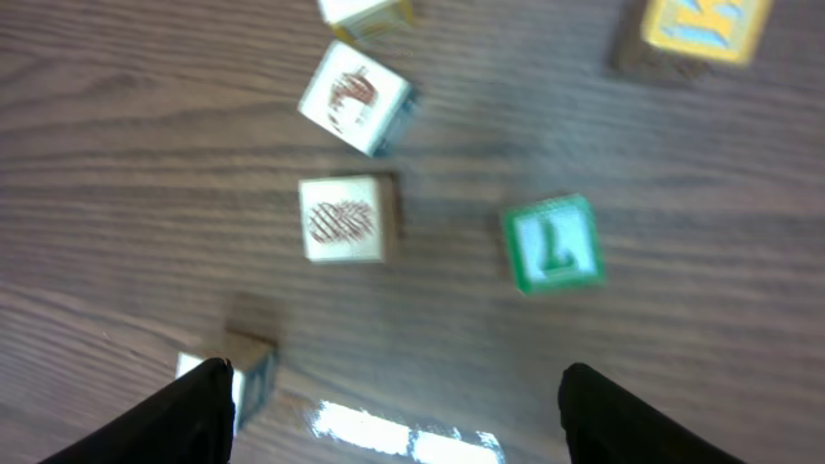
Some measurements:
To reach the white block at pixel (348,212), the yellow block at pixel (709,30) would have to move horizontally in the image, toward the left.
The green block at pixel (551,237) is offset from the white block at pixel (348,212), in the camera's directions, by 7.0 centimetres to the right, 0.9 centimetres down and 1.3 centimetres back.
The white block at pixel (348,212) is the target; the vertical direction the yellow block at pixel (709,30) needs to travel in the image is down.
